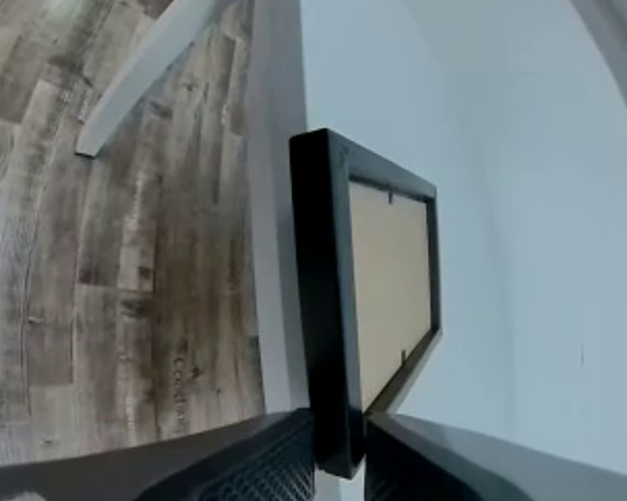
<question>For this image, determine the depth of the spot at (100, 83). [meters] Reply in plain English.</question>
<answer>Along the camera's viewing axis, the spot at (100, 83) is 0.727 m out.</answer>
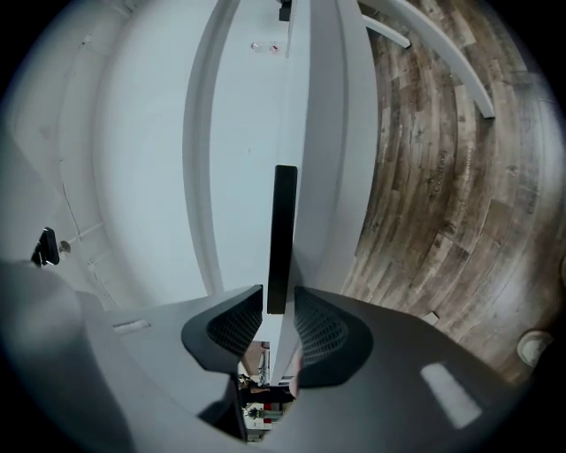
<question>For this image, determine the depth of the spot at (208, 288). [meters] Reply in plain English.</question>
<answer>Along the camera's viewing axis, the spot at (208, 288) is 1.444 m out.</answer>
